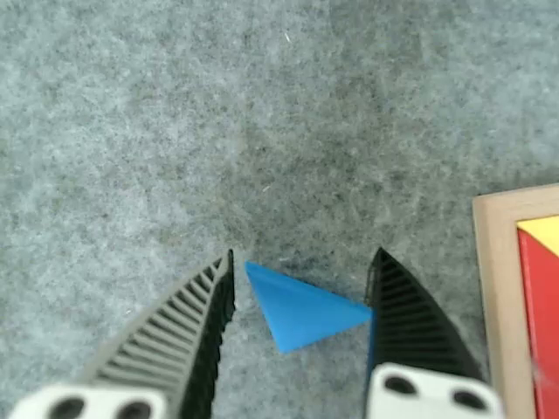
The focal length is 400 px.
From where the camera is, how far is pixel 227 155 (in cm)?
13.4

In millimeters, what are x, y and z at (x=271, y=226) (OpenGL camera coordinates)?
(0, -7, -136)

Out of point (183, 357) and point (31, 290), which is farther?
point (31, 290)

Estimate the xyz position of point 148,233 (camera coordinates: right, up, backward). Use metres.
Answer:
(-0.041, -0.009, -0.134)

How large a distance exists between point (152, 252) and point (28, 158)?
5.1 centimetres

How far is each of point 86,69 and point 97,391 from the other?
0.103 m

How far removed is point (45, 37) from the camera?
13.0 cm

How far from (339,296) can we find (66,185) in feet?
0.321

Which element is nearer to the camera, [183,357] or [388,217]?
[183,357]

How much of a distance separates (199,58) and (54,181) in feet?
0.207

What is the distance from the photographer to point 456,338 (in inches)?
3.48

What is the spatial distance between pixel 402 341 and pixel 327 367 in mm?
59

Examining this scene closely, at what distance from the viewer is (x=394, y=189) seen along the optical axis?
0.138m

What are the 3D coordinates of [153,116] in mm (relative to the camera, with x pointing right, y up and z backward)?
(-39, 30, -133)

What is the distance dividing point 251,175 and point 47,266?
75 millimetres

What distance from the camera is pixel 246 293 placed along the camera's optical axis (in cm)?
13.7

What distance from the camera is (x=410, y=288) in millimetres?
106

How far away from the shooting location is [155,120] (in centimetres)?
13.3

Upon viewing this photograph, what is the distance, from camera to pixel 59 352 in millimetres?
135

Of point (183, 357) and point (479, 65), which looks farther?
point (479, 65)

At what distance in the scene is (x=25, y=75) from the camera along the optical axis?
13.0 cm
